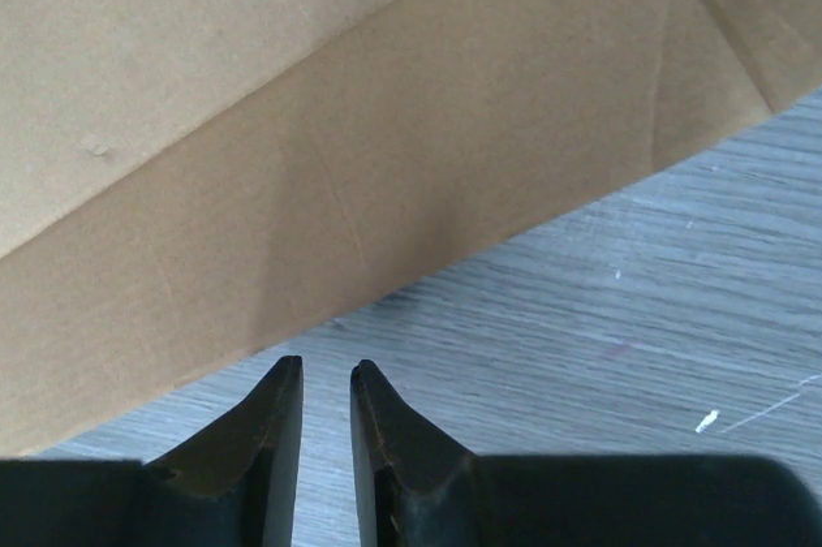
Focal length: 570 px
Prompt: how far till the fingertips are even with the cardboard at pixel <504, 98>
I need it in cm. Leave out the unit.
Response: 2.2

